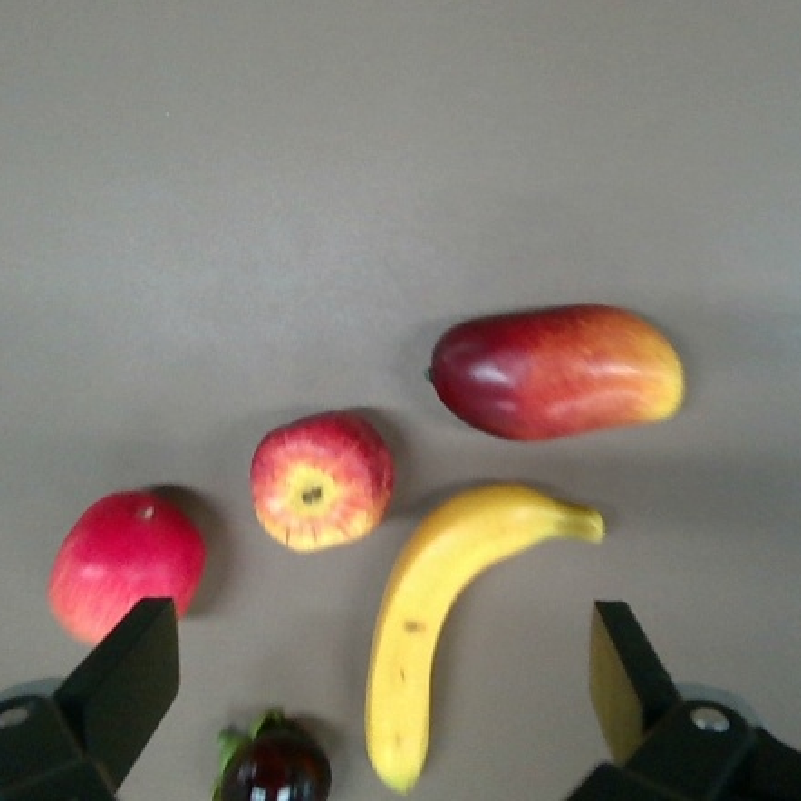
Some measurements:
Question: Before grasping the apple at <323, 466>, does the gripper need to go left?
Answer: yes

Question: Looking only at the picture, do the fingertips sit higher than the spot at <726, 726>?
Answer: yes

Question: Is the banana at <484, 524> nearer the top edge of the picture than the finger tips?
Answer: yes

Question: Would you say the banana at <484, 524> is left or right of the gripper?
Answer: right

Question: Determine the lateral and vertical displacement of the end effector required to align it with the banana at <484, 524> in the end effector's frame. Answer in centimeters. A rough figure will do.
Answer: right: 4, then down: 3

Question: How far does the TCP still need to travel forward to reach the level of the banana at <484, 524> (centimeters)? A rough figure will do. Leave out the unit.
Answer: 19

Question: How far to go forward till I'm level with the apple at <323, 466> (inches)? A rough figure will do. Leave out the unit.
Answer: 7

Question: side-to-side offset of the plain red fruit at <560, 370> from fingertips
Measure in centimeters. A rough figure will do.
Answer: right: 7

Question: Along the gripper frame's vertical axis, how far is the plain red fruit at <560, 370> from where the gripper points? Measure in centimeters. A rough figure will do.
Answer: up: 5

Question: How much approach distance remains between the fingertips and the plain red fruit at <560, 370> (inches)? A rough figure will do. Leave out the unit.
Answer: 7

